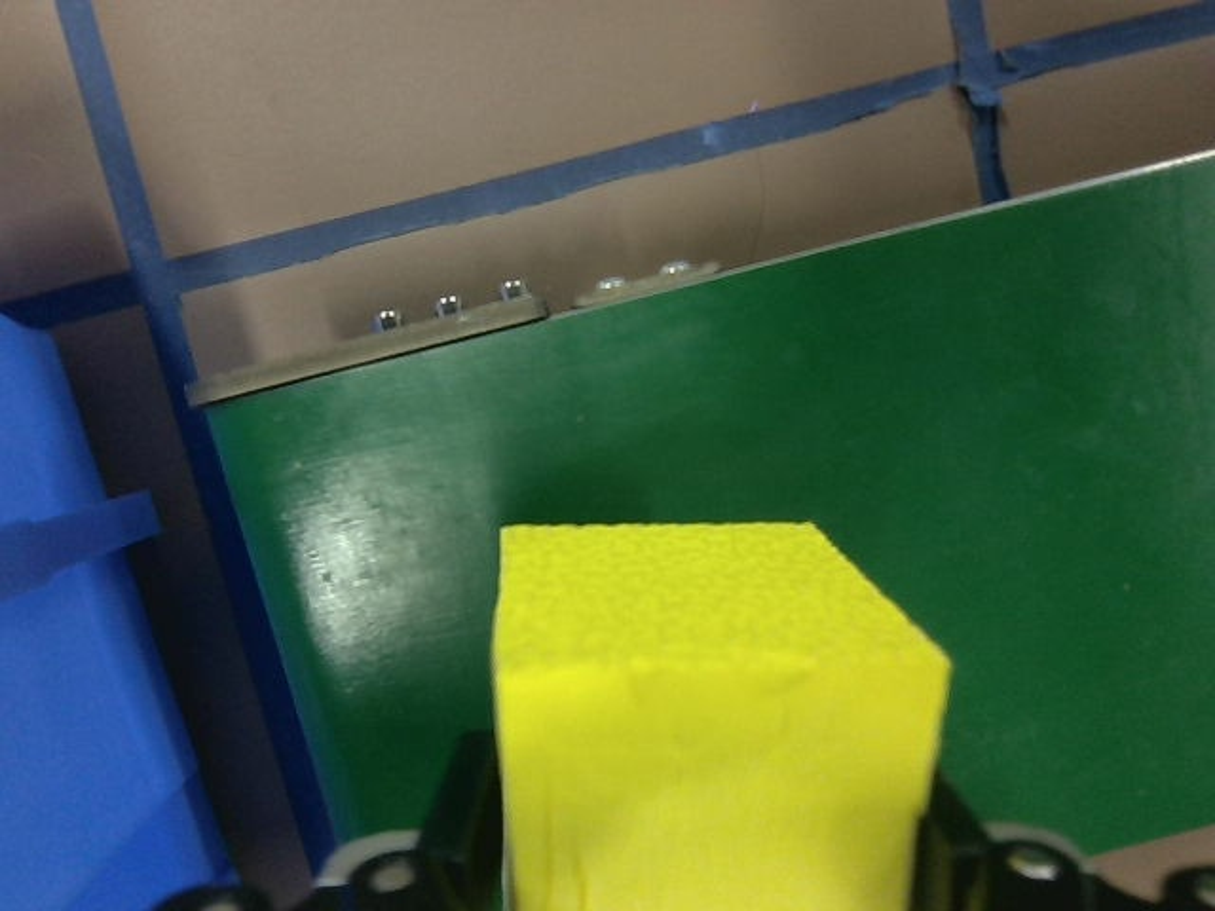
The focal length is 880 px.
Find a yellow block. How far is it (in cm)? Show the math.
Location: (714, 701)
Edges: (496, 717), (942, 717)
Apparent span = 942 - 496 = 446 px
True span ≈ 6.3 cm
Distance = focal length × true span / apparent span = 880 × 6.3 / 446 = 12.4 cm
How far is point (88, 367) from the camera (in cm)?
25.6
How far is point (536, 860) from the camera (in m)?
0.126
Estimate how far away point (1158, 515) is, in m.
0.189
